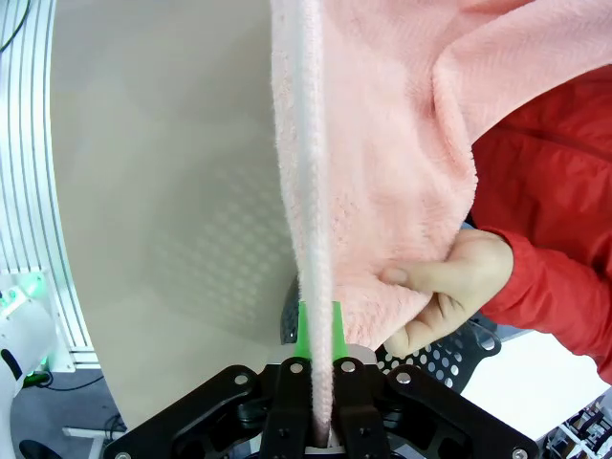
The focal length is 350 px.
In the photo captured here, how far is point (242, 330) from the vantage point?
1.715ft

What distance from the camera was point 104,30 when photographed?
0.35 m

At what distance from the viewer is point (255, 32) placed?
40.6cm

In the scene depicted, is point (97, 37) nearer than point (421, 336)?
No

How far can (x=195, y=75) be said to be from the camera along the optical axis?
15.96 inches

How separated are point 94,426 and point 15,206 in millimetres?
1659

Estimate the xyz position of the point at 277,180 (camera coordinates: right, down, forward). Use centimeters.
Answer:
(-4.1, -7.6, 46.9)

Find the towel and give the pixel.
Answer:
(382, 143)

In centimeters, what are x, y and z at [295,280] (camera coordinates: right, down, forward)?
(-1.9, 6.7, 51.8)

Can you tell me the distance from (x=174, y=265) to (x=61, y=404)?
1779 mm

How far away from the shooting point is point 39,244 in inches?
20.95

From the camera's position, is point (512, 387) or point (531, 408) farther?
point (531, 408)

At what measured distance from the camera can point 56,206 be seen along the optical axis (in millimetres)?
525

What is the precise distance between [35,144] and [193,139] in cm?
35.9

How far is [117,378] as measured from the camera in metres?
0.50

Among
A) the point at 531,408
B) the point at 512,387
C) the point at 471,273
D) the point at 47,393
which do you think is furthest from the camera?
the point at 47,393

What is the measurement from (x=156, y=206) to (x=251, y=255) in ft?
0.50

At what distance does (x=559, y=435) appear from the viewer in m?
2.60
